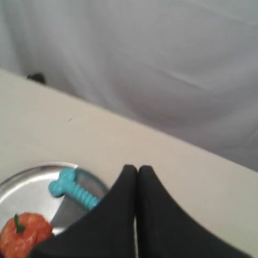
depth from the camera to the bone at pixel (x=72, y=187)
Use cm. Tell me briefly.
The bone at pixel (x=72, y=187) sits 51.6 cm from the camera.

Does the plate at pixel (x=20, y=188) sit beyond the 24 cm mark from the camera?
yes

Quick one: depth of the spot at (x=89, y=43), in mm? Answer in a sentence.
The distance between the lens and the spot at (x=89, y=43) is 1022 mm.

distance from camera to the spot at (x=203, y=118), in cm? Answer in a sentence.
The z-distance from the camera to the spot at (x=203, y=118) is 106.8 cm.

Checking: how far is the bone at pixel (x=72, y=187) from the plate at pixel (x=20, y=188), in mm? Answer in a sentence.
The segment joining the bone at pixel (x=72, y=187) and the plate at pixel (x=20, y=188) has a length of 104 mm.

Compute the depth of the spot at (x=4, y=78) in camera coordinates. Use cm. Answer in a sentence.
Along the camera's viewing axis, the spot at (x=4, y=78) is 73.4 cm out.

